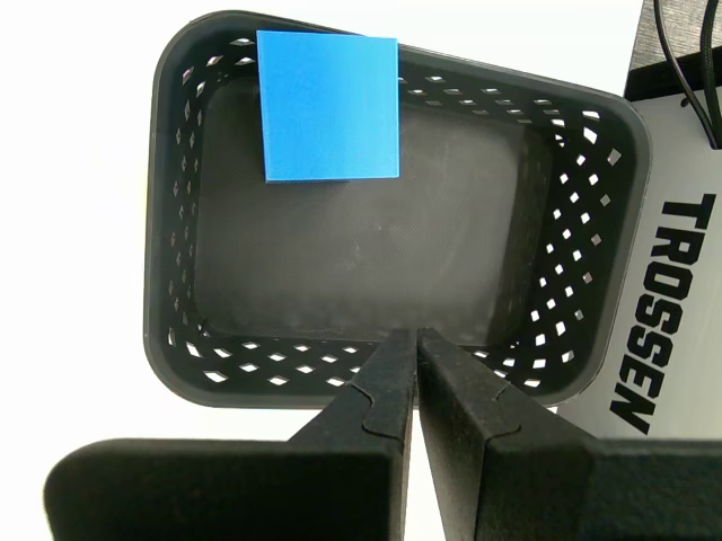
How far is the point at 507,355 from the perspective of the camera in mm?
249

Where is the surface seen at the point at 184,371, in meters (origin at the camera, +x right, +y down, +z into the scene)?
(-0.069, 0.040, 0.171)

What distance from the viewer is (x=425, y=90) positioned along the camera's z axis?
0.189 metres

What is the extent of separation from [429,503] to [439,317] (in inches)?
5.11

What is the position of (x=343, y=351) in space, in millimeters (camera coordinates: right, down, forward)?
(-9, 42, 226)

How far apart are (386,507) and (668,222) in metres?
0.576

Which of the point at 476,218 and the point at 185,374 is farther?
the point at 476,218

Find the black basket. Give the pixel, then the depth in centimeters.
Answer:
(598, 225), 21.2 centimeters

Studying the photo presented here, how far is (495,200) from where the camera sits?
9.28 inches

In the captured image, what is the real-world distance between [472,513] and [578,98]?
17.3 cm

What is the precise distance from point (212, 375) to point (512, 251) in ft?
0.549

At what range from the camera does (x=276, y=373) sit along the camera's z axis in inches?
7.66

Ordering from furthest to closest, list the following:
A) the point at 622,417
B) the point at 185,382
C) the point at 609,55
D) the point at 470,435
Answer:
the point at 622,417 → the point at 609,55 → the point at 185,382 → the point at 470,435

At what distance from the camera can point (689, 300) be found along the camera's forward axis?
465mm

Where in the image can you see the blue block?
(328, 104)

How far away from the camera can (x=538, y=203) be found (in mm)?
242

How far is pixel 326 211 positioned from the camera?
0.218m

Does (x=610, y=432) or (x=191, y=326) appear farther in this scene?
(x=610, y=432)

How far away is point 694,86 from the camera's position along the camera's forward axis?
0.474m
